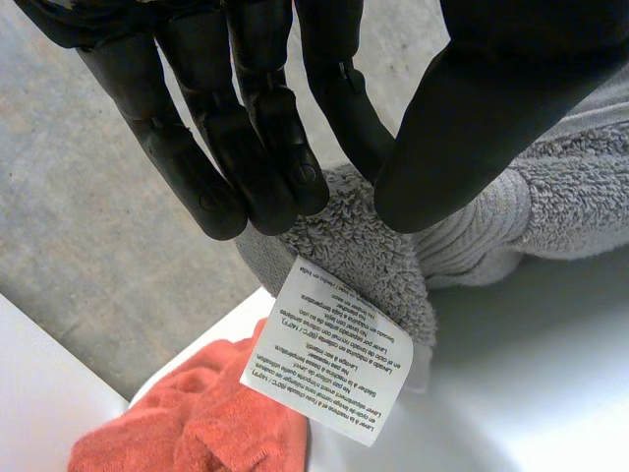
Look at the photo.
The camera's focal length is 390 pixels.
The 3D distance between the spot at pixel column 90, row 261 and the spot at pixel column 163, row 358 comes to 7.6 in.
In this image, the depth of the spot at pixel column 108, row 178 is roughly 21.6 in.
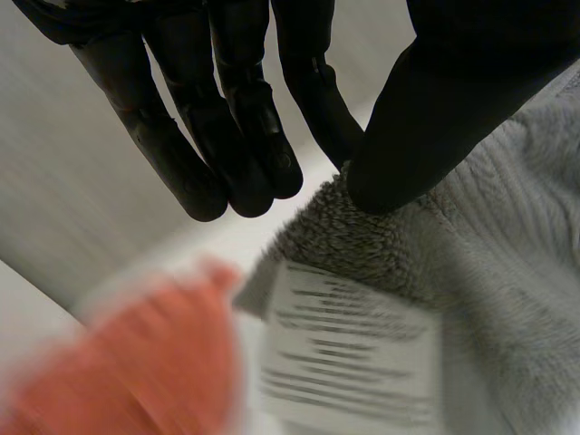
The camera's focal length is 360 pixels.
The 3D distance between the spot at pixel column 96, row 194 and the spot at pixel column 153, row 173 comes to 3.6 in.
In this image, the depth of the spot at pixel column 96, row 194 is roughly 21.5 in.
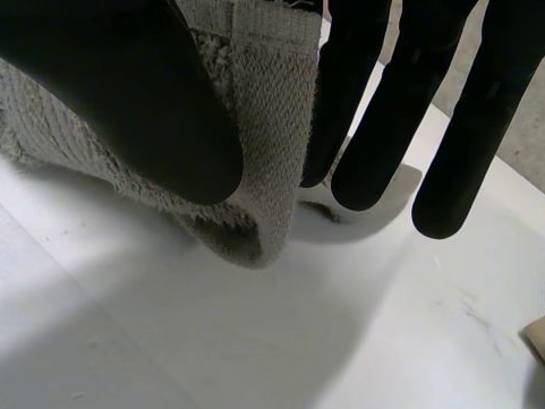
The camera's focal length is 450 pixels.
The 3D distance between the spot at pixel column 109, row 407 and the spot at pixel column 19, row 313 comes to 1.4 in.
In this image, the depth of the spot at pixel column 92, row 273 is roughly 5.8 in.
